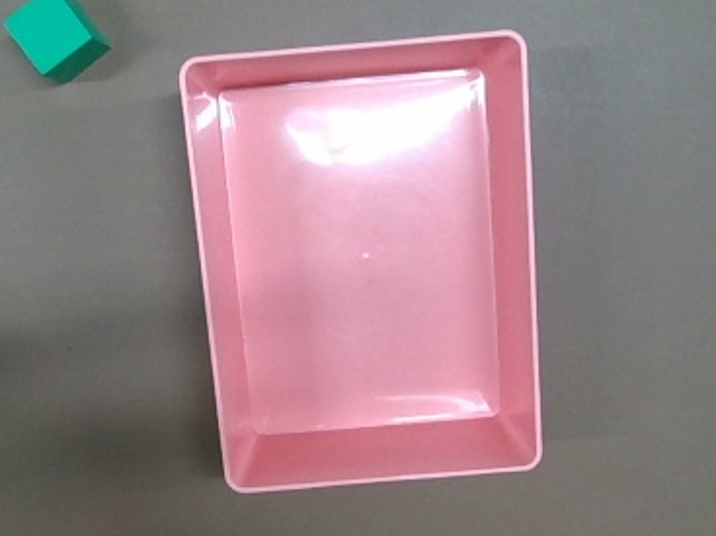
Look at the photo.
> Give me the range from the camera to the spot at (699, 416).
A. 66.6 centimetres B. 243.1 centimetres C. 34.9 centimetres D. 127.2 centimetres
A.
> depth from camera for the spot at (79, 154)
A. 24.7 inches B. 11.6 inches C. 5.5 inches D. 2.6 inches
A.
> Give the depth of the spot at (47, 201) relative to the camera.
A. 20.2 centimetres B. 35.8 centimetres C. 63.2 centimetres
C.
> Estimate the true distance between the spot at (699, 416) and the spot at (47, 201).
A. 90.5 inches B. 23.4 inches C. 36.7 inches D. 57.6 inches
B.
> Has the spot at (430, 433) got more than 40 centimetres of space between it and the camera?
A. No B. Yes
B.
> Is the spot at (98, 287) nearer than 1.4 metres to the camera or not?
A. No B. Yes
B.
